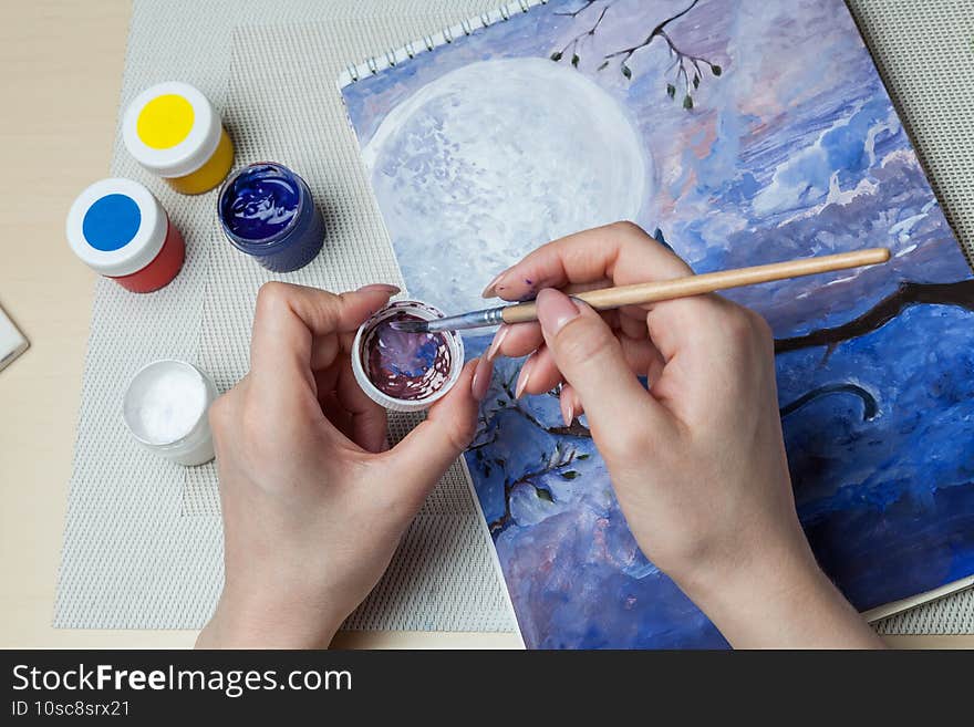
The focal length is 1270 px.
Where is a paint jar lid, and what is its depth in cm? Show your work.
Location: (370, 341)
Opposite edges: (352, 350), (463, 364)
Apparent size = √((463 − 352)² + (364 − 350)²) = 112 px
True size ≈ 4.0 cm
Distance = focal length × true size ÷ apparent size = 1270 × 4.0 ÷ 112 = 45.4 cm
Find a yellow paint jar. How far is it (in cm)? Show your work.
Location: (178, 137)
Opposite edges: (138, 94), (220, 182)
Apparent size = √((220 − 138)² + (182 − 94)²) = 120 px
True size ≈ 4.7 cm
Distance = focal length × true size ÷ apparent size = 1270 × 4.7 ÷ 120 = 49.7 cm
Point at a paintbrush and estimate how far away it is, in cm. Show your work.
Location: (658, 292)
Opposite edges: (396, 328), (888, 252)
Apparent size = √((888 − 396)² + (328 − 252)²) = 498 px
True size ≈ 15.8 cm
Distance = focal length × true size ÷ apparent size = 1270 × 15.8 ÷ 498 = 40.3 cm
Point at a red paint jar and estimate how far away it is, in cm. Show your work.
Location: (125, 235)
Opposite edges: (79, 195), (174, 277)
Apparent size = √((174 − 79)² + (277 − 195)²) = 125 px
True size ≈ 4.8 cm
Distance = focal length × true size ÷ apparent size = 1270 × 4.8 ÷ 125 = 48.8 cm
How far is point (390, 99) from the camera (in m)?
0.514
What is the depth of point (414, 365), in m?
0.459
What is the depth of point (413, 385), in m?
0.457
